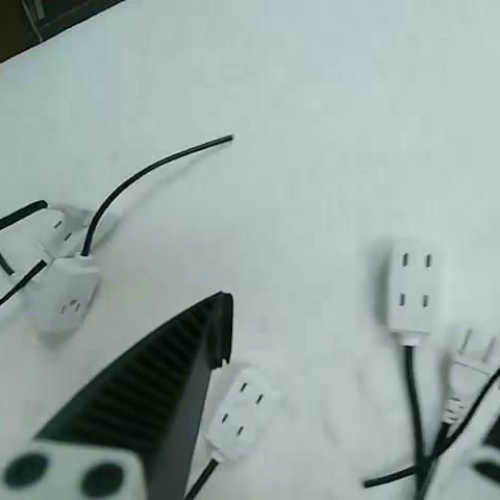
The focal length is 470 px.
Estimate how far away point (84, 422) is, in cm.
8.3
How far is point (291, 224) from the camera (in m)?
0.312
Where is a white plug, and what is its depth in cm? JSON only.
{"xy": [245, 411], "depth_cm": 30.6}
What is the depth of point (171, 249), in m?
0.339
